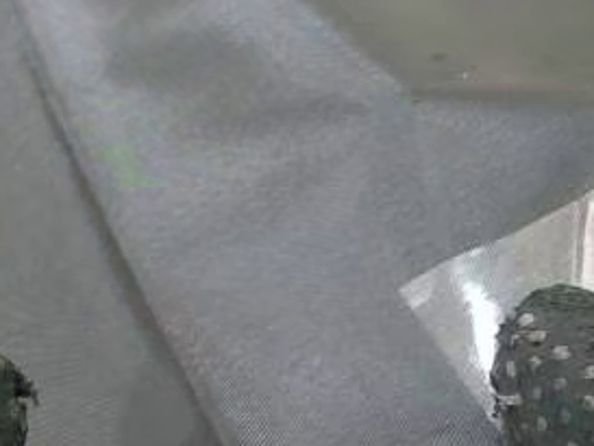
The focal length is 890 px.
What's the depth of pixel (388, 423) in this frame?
About 0.123 m.
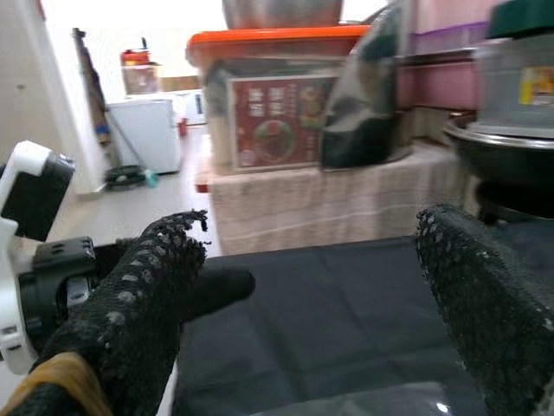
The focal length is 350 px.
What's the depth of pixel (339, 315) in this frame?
About 0.302 m.
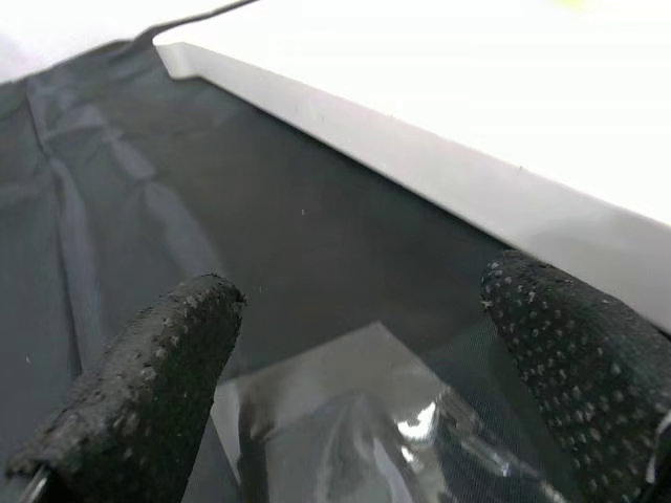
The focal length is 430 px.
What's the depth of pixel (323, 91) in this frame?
About 0.206 m.
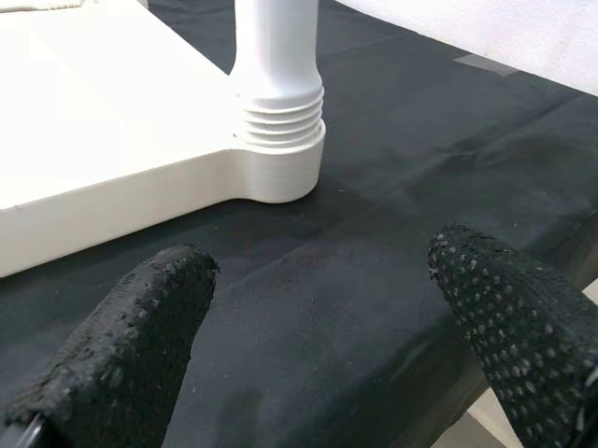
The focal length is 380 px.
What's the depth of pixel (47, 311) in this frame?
About 0.175 m.
